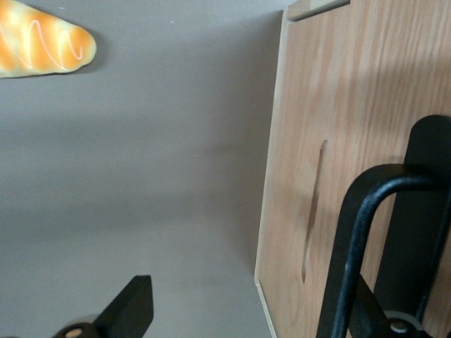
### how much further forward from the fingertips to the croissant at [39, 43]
Approx. 0.134 m.

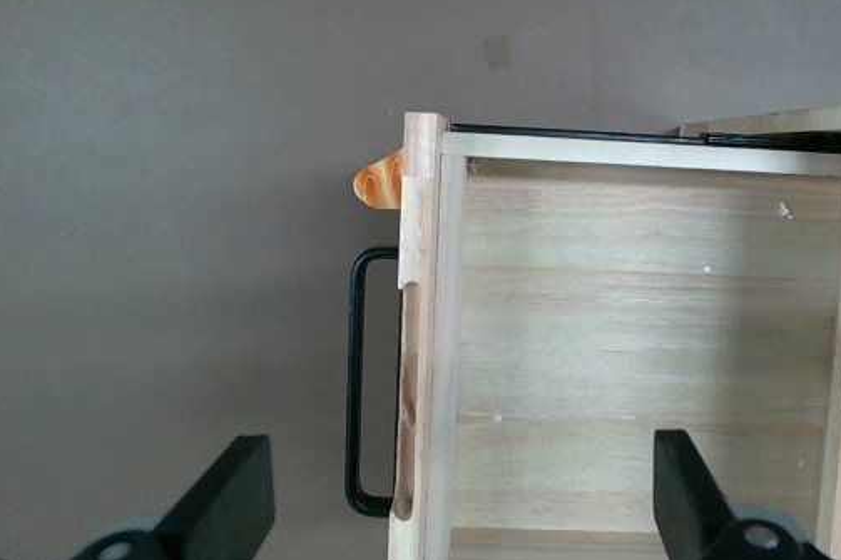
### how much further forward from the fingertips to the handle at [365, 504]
Approx. 0.215 m.

